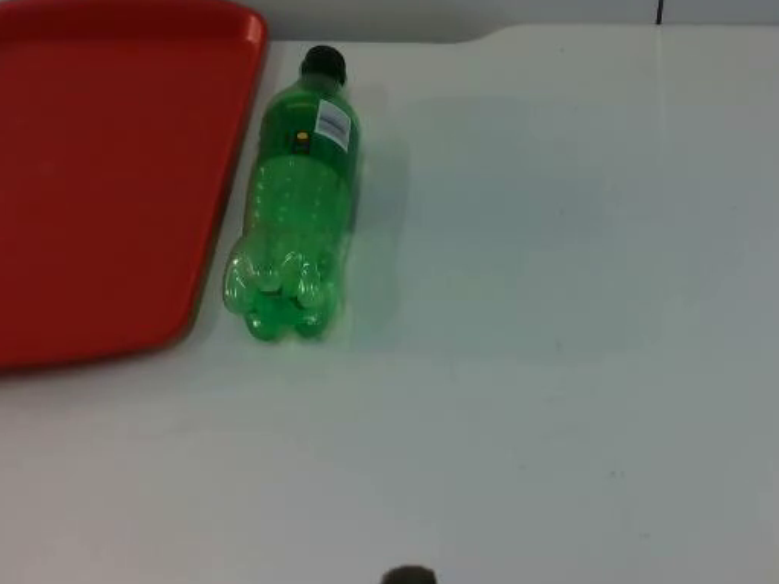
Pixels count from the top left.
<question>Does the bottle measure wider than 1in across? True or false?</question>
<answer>true</answer>
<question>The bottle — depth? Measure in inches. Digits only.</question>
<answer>19.2</answer>
